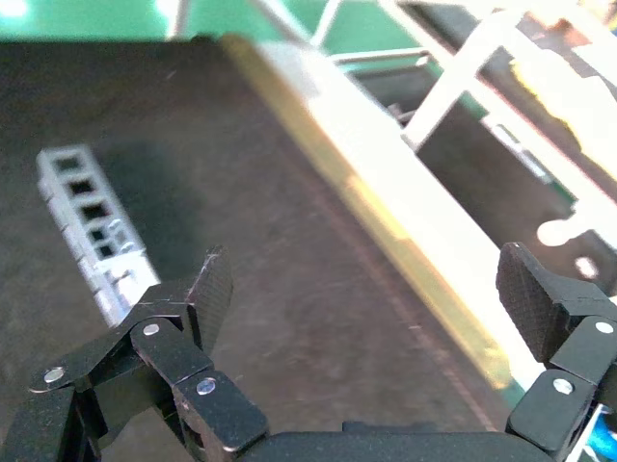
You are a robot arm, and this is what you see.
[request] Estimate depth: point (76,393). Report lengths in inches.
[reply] 3.6 inches
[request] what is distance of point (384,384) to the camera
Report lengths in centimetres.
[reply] 29.6 centimetres
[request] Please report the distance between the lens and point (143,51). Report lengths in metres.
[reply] 0.385 metres
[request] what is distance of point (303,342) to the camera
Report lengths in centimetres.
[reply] 29.0 centimetres
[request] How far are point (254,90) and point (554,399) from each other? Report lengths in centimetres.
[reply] 39.0 centimetres
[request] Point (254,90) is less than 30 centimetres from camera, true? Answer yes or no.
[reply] no
